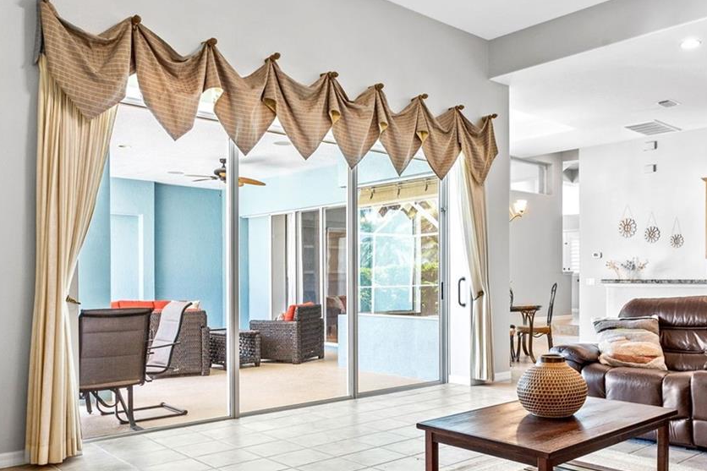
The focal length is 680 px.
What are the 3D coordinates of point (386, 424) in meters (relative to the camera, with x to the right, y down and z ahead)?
(0.25, 1.37, 4.85)

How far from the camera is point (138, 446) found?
4.46 meters

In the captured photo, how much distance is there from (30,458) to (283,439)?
1413 mm

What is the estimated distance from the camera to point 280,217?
6.94 m

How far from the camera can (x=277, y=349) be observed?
7.75 metres

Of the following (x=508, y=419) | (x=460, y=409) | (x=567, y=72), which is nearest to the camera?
(x=508, y=419)

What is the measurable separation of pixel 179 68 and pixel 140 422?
2.50m

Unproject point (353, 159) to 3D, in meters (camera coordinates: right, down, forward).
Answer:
(0.03, -0.62, 5.70)

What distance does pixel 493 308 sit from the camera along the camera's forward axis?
6.68 metres

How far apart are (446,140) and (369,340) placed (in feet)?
6.65

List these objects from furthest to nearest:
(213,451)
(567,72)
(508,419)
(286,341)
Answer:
(286,341)
(567,72)
(213,451)
(508,419)

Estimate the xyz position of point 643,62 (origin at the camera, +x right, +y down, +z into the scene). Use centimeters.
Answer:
(268, -160, 603)

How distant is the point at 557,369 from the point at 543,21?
167 inches

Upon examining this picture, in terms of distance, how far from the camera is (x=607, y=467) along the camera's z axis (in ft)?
11.6

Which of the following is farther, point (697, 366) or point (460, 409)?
point (460, 409)

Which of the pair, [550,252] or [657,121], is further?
[550,252]

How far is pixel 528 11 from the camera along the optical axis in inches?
235

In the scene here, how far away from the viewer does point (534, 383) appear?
9.54 feet

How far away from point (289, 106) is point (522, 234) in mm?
7699

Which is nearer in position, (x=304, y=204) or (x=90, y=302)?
(x=90, y=302)

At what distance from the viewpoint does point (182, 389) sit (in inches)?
247

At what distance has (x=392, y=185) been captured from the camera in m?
6.54

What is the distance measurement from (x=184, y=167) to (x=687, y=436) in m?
4.28
